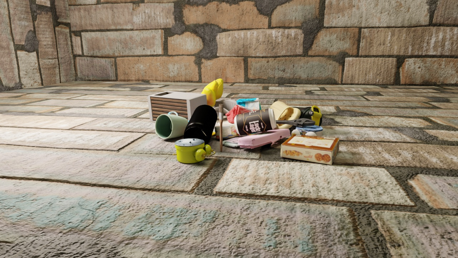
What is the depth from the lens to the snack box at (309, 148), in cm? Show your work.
Opposite edges: (280, 146), (338, 151)
Actual size across the view ~ 16.8 cm
Size in the image = sqrt((338 - 280)**2 + (151 - 146)**2) = 58 px
Focal length ~ 330 px
Depth = focal length * actual size / size in the image = 330 * 16.8 / 58 = 95.6 cm
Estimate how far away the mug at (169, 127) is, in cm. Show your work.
Opposite edges: (155, 123), (187, 123)
Actual size across the view ~ 11.6 cm
Size in the image = 187 - 155 = 32 px
Depth = focal length * actual size / size in the image = 330 * 11.6 / 32 = 119.6 cm
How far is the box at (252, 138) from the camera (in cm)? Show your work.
Opposite edges: (223, 145), (290, 131)
Actual size across the view ~ 22.4 cm
Size in the image = sqrt((290 - 223)**2 + (145 - 131)**2) = 68 px
Depth = focal length * actual size / size in the image = 330 * 22.4 / 68 = 108.7 cm
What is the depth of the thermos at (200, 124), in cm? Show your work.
Opposite edges: (207, 104), (196, 138)
Actual size across the view ~ 11.5 cm
Size in the image = sqrt((207 - 196)**2 + (138 - 104)**2) = 36 px
Depth = focal length * actual size / size in the image = 330 * 11.5 / 36 = 105.4 cm
